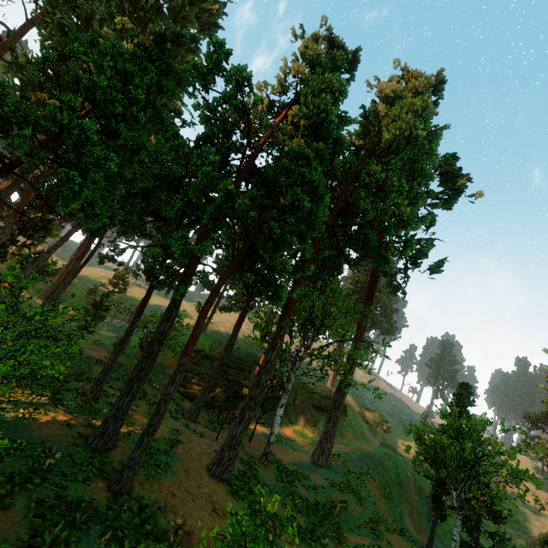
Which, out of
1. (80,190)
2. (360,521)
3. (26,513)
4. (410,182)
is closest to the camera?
(26,513)

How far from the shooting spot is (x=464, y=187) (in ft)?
104

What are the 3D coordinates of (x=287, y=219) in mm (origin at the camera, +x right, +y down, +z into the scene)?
(792, -3246, 16359)

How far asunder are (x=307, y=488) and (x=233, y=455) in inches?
380

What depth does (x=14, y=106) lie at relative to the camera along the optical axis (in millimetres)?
12969

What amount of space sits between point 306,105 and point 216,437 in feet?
92.2

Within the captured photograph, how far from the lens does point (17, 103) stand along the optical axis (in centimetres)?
1291

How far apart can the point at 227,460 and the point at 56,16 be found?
4788 centimetres

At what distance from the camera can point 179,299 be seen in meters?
15.0

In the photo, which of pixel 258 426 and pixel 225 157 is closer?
pixel 225 157

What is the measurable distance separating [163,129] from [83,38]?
206 inches

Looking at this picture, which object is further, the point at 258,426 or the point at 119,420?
the point at 258,426

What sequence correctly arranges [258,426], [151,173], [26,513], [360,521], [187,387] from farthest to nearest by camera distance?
[258,426] → [187,387] → [360,521] → [151,173] → [26,513]

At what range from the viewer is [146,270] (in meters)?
17.9

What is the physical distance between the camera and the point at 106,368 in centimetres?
1905

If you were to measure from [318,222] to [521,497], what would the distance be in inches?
869

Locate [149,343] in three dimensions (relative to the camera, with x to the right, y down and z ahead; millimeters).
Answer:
(-7005, 3924, 15406)

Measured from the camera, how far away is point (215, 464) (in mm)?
16672

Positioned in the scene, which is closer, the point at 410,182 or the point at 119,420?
the point at 119,420

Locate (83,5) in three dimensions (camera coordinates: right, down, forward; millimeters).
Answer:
(-24531, -34565, 35281)

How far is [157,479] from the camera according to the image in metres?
13.4

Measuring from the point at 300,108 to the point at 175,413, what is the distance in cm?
2692

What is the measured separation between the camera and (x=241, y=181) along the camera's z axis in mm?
19875
